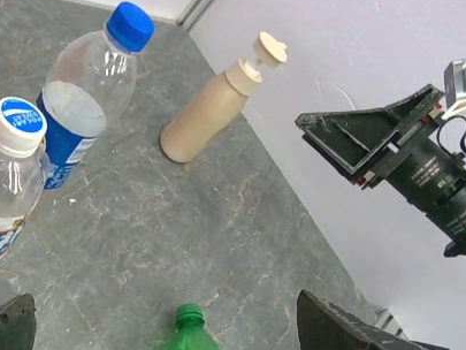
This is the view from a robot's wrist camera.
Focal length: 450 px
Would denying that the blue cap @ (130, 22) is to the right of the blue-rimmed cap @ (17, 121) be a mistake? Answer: Yes
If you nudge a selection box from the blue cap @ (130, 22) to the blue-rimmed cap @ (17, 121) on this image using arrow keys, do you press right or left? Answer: Left
